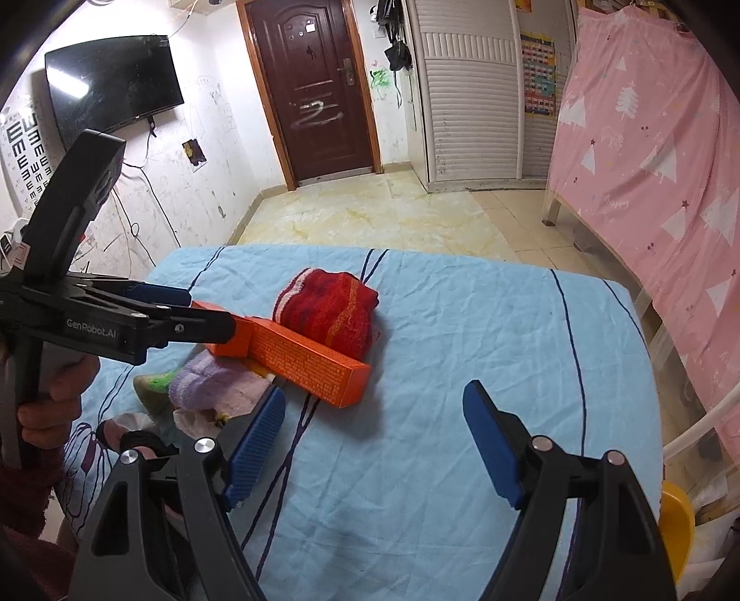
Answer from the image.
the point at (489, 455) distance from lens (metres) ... 0.08
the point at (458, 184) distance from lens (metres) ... 1.92
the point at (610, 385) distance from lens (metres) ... 0.13
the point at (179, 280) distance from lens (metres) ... 0.29
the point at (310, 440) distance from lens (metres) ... 0.15
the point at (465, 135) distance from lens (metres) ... 1.63
